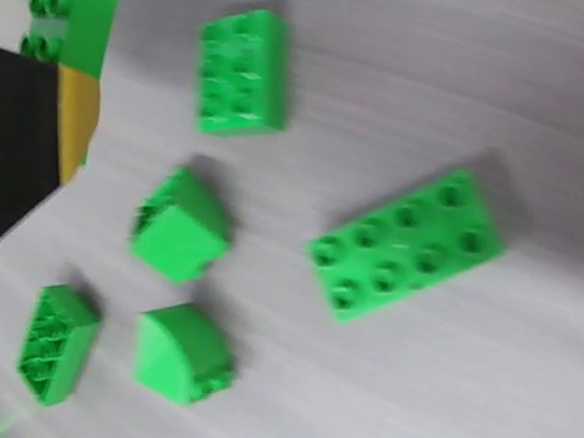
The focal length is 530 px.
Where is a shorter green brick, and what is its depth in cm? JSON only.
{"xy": [242, 70], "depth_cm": 19.6}
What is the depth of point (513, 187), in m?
0.18
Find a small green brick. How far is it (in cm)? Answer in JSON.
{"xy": [55, 343], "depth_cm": 23.9}
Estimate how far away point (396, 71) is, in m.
0.19
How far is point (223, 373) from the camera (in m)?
0.21
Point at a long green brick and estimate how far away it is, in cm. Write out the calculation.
Pixel: (407, 243)
Endpoints: (319, 282), (487, 208)
Apparent span = sqrt((487 - 319)**2 + (282 - 208)**2) = 184 px
Physical span ~ 6.3 cm
Depth = focal length * physical span / apparent span = 530 * 6.3 / 184 = 18.1 cm
